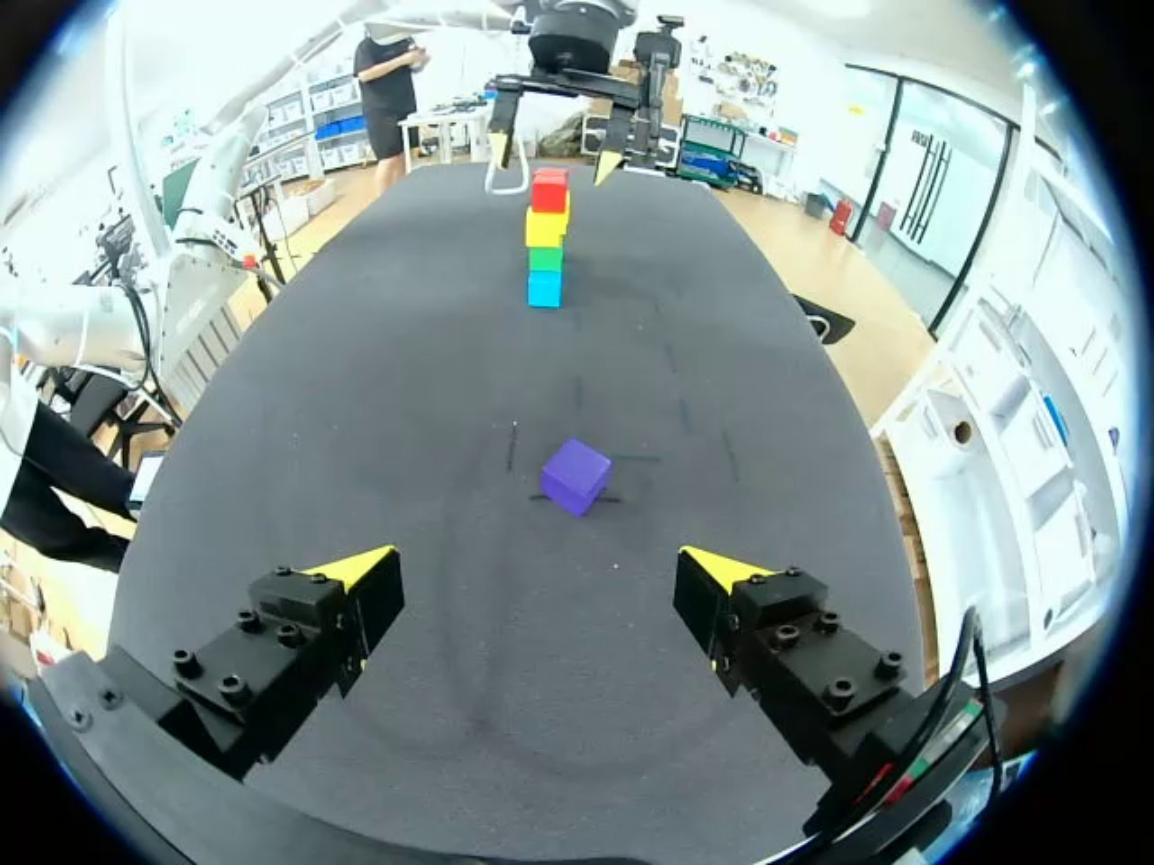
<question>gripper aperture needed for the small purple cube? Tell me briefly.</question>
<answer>For the small purple cube, the width is 3.4 cm.</answer>
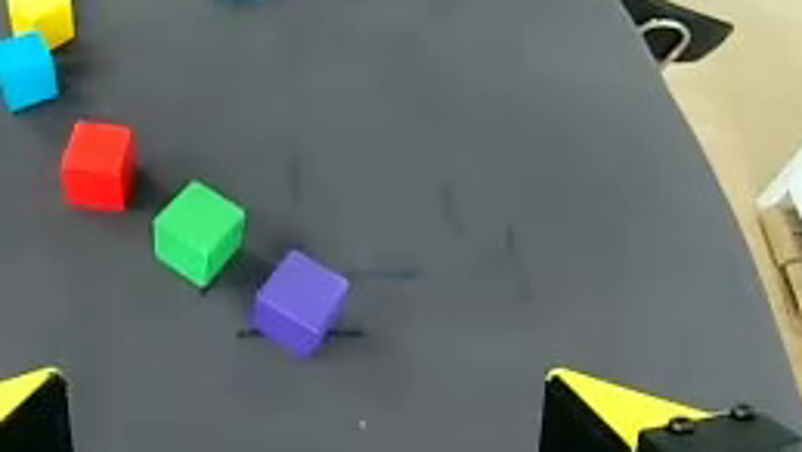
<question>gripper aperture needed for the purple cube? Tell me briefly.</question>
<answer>For the purple cube, the width is 3.3 cm.</answer>
